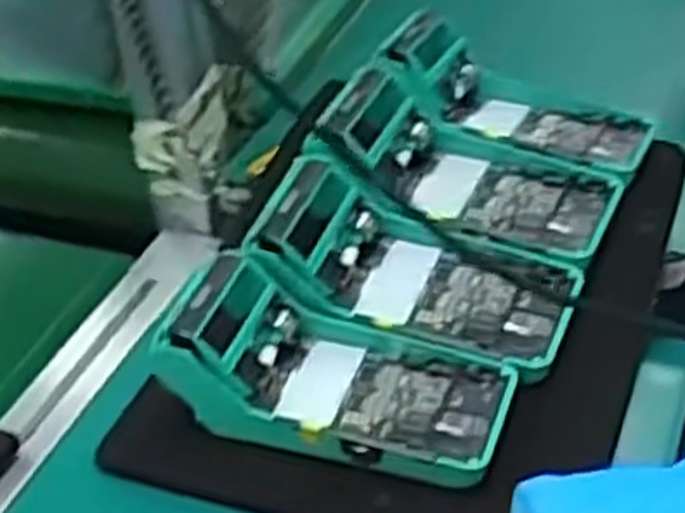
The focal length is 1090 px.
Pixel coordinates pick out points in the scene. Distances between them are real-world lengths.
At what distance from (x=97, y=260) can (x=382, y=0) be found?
1.177 ft

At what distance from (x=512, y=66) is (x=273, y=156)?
53.5 centimetres

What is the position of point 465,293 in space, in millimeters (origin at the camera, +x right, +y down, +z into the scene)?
(65, 20, 577)

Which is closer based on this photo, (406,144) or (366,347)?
(366,347)

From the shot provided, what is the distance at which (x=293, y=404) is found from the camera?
20.82 inches

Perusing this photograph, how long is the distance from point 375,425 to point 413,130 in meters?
0.193

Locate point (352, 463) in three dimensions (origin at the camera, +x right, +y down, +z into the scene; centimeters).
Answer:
(0.5, 10.0, 51.8)

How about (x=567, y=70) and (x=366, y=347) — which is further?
(x=567, y=70)

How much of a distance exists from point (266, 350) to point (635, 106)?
830 millimetres

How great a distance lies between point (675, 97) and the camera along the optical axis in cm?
125.8

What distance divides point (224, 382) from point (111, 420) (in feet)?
0.215

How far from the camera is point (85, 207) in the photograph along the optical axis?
793mm

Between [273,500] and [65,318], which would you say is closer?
[273,500]

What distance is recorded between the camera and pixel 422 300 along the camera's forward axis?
1.920 feet

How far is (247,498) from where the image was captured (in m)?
0.523

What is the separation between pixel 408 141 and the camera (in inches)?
25.14

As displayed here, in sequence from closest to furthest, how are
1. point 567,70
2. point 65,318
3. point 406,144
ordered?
point 406,144, point 65,318, point 567,70

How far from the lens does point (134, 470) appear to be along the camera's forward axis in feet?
1.764

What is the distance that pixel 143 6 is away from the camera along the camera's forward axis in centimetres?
62.0

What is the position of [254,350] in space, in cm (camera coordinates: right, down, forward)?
(-4.4, 4.8, 54.4)

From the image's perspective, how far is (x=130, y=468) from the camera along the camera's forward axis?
0.538 meters

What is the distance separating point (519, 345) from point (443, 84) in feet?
0.623

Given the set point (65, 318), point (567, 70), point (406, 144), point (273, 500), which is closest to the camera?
point (273, 500)
